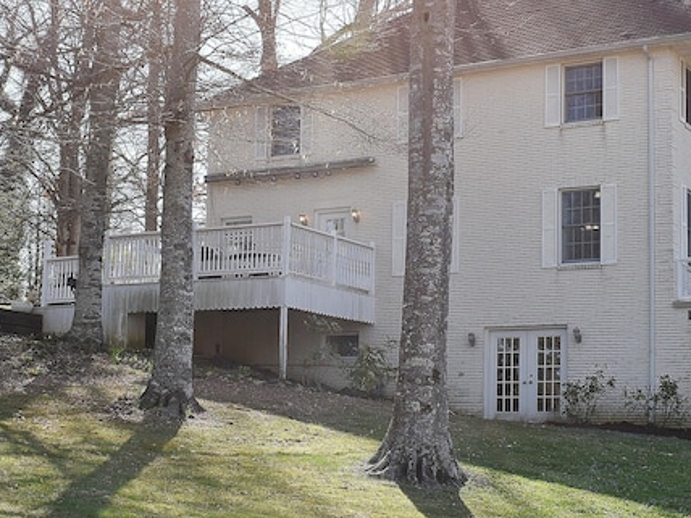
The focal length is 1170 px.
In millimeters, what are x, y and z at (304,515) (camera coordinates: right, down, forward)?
(-346, 2161, 9842)

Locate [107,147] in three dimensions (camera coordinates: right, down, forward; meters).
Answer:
(-3.22, -1.51, 16.10)

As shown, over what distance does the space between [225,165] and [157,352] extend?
14.7ft

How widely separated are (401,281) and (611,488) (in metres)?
9.67

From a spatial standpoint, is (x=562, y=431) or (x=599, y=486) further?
(x=562, y=431)

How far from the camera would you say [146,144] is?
937 inches

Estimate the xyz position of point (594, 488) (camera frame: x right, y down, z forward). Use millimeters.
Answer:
(2703, 2486, 12534)

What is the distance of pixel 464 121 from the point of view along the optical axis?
2200cm

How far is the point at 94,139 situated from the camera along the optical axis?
47.3ft

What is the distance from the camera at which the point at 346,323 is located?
22.4m

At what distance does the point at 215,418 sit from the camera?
14.5 meters

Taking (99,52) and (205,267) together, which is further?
(205,267)

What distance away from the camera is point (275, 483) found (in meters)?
11.1

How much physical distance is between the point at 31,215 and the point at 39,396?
53.2ft

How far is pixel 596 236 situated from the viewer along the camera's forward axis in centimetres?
2058

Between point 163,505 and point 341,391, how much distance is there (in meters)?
11.0

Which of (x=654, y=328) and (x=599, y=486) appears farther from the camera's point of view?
(x=654, y=328)

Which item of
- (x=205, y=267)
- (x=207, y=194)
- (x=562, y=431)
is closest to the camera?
(x=562, y=431)

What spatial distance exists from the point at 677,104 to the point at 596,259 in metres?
3.06

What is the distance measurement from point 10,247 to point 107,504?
875 inches

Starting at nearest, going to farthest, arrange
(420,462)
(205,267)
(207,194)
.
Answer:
(420,462), (205,267), (207,194)

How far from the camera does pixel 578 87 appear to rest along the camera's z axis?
2116 centimetres

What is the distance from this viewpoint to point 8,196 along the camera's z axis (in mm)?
30223
